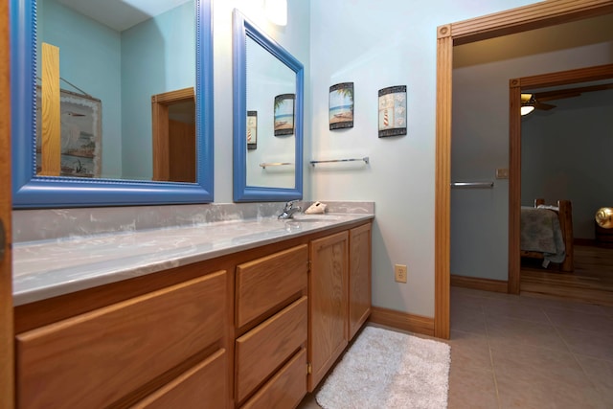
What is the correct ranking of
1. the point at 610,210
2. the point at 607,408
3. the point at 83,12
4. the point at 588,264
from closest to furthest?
the point at 83,12 → the point at 607,408 → the point at 588,264 → the point at 610,210

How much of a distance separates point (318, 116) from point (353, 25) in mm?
700

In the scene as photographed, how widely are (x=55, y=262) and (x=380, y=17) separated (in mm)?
2298

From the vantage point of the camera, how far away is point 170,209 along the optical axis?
3.74ft

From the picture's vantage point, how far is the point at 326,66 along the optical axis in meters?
2.21

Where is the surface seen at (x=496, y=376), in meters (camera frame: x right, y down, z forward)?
(0.97, 0.88, 1.44)

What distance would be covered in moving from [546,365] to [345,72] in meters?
2.22

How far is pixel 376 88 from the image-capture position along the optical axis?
2.03 m

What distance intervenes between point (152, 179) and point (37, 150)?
35 centimetres

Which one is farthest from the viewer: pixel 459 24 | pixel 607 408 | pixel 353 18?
pixel 353 18

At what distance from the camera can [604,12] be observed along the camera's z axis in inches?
61.6

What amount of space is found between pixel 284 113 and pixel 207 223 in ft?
3.32

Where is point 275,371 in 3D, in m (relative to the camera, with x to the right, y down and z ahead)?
(-0.11, 0.58, 0.98)

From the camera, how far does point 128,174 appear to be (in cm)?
102

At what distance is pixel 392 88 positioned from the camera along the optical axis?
194cm

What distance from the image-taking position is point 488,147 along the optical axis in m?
2.75

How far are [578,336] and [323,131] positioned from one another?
2219 millimetres

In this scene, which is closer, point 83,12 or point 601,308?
point 83,12

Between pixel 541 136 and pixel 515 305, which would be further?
pixel 541 136

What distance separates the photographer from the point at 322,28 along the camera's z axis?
2.21 metres

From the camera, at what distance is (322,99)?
7.32 ft

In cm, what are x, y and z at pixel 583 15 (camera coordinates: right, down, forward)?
(157, -107, 160)

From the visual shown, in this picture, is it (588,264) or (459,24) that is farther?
(588,264)
